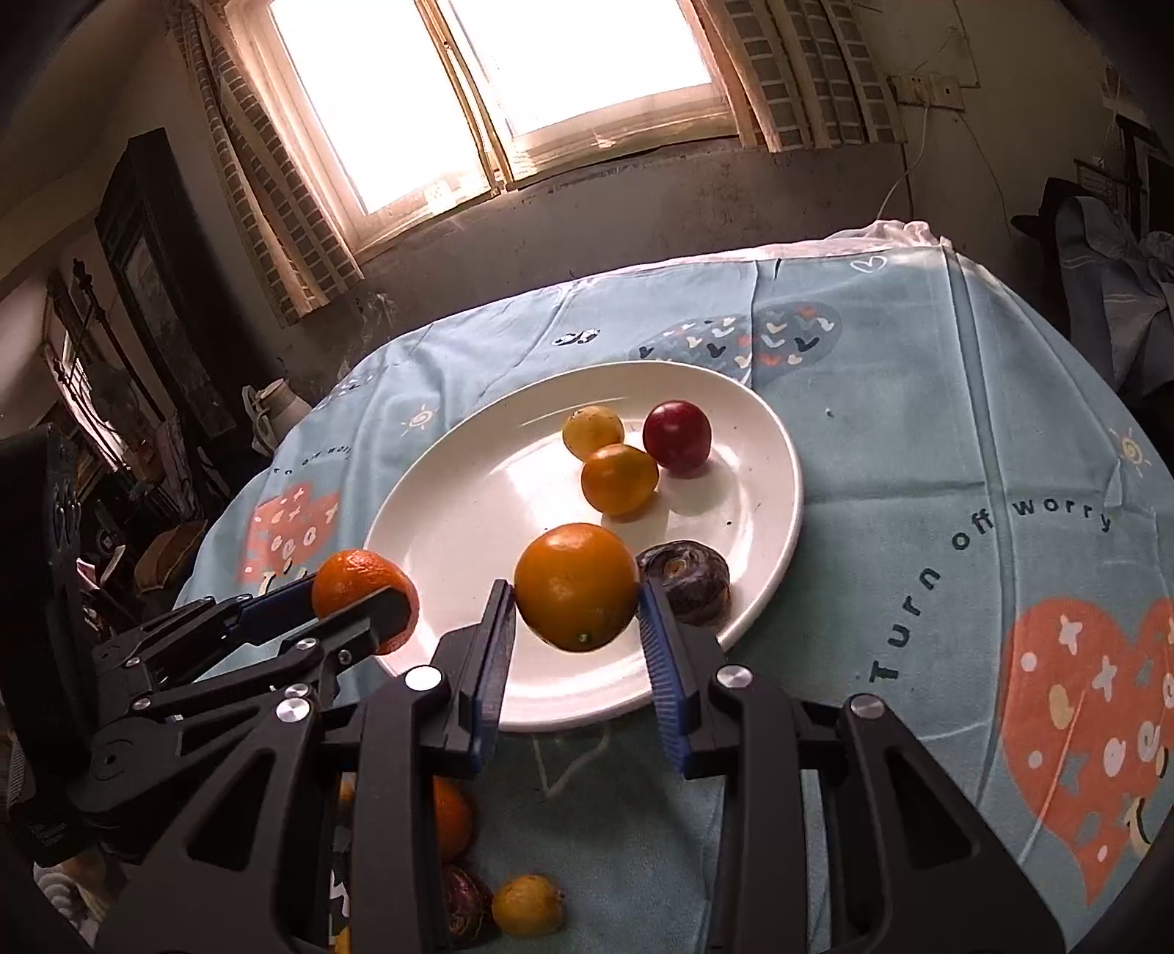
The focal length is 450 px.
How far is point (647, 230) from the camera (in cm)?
90.6
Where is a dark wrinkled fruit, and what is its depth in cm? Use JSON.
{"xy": [687, 580], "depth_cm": 17.7}
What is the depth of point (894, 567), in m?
0.16
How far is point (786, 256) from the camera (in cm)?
43.4
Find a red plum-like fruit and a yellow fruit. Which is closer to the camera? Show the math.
Red plum-like fruit: pixel (677, 437), depth ≈ 24.0 cm
Yellow fruit: pixel (591, 430), depth ≈ 26.8 cm
Depths: 24.0 < 26.8
Answer: red plum-like fruit
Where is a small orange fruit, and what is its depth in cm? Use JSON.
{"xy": [618, 478], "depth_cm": 23.5}
